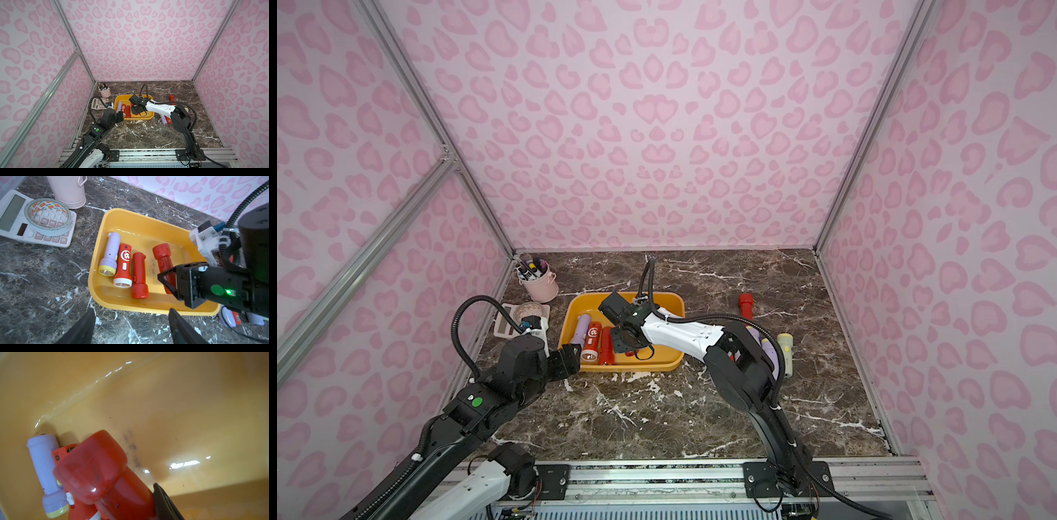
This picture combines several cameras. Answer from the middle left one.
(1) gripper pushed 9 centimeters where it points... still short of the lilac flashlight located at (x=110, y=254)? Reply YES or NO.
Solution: YES
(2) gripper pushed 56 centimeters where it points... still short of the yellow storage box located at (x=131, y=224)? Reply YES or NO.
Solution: NO
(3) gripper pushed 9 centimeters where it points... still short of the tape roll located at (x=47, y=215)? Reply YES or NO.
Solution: YES
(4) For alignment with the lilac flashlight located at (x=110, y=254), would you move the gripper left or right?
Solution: Pretty sure it's left.
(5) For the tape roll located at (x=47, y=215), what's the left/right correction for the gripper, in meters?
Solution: For the tape roll located at (x=47, y=215): 0.228 meters to the left.
